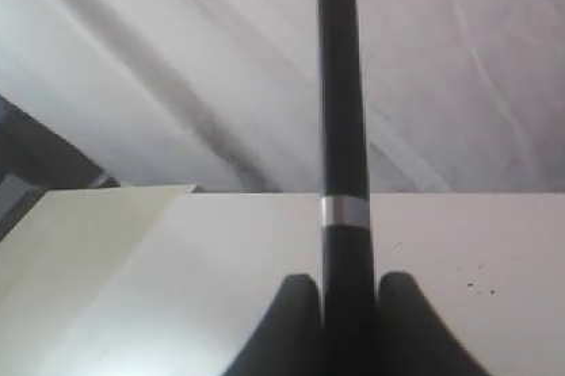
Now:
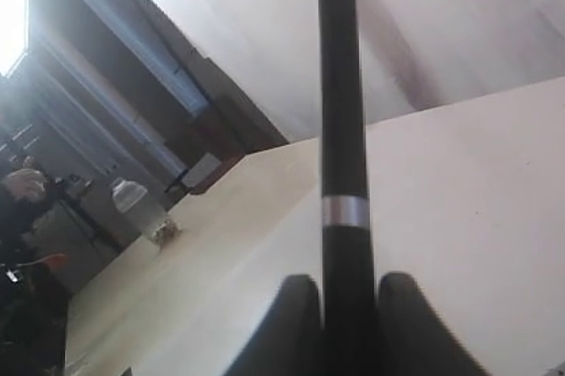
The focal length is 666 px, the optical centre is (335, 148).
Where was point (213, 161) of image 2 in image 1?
[20, 185]
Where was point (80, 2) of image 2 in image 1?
out of view
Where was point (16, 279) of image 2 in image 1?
out of view
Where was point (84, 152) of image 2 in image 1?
out of view
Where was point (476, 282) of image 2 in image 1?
out of view
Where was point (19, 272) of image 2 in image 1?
out of view
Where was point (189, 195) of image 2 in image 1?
out of view
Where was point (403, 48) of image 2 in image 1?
[197, 106]
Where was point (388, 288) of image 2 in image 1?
on the gripper
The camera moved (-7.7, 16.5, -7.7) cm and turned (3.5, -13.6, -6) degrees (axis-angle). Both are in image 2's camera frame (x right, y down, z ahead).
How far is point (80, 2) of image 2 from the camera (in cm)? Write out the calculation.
Match in image 1: out of view, so can't triangulate
Depth by eye: about 340.4 cm
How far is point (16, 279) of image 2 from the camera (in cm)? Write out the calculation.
Match in image 1: out of view, so can't triangulate
Depth by eye: about 122.9 cm
